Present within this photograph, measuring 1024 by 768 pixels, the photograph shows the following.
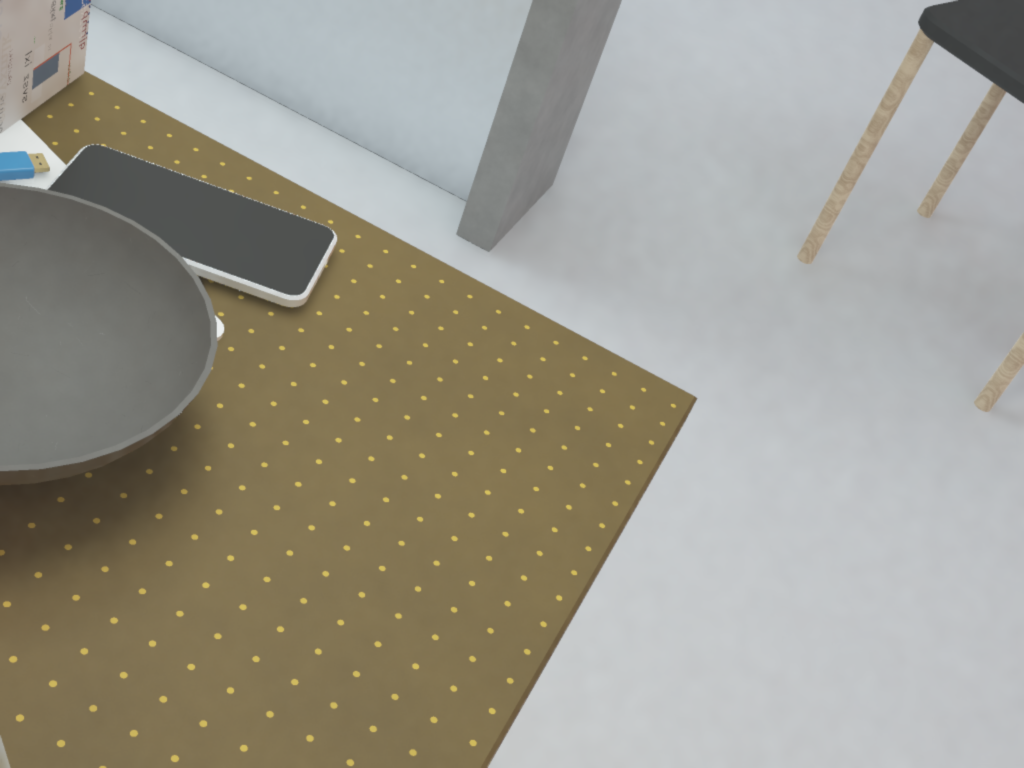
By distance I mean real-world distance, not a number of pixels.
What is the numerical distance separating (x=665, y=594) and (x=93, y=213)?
3.506ft

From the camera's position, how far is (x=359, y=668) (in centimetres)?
58.3

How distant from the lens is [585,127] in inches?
93.34

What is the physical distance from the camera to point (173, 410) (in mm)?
608

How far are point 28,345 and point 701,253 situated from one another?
1.631m

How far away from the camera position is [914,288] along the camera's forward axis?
7.532 feet

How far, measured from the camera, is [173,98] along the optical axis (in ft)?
6.787

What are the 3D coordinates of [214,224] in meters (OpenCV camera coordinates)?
(-0.167, -0.090, 0.758)

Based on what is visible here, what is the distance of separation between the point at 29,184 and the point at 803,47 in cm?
240.1

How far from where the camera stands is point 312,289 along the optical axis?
75.1 centimetres

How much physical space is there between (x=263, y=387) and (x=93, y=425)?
0.308 feet

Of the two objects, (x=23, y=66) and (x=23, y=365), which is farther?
(x=23, y=66)

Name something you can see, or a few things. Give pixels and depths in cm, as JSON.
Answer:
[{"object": "phone", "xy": [206, 224], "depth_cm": 75.6}]

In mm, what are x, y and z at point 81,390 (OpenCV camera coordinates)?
(-206, 3, 644)

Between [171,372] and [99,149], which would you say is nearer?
[171,372]

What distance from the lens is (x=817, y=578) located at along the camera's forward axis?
1707 millimetres

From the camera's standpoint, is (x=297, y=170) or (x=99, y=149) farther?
(x=297, y=170)

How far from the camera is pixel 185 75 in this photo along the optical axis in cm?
212.4
